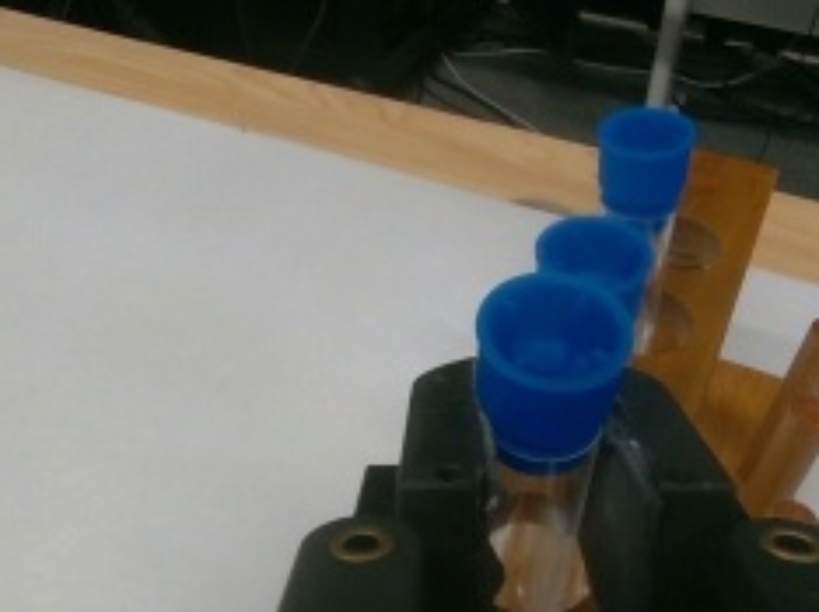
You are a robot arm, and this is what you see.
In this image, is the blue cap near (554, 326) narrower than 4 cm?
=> Yes.
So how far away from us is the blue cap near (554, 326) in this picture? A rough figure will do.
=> 8 cm.
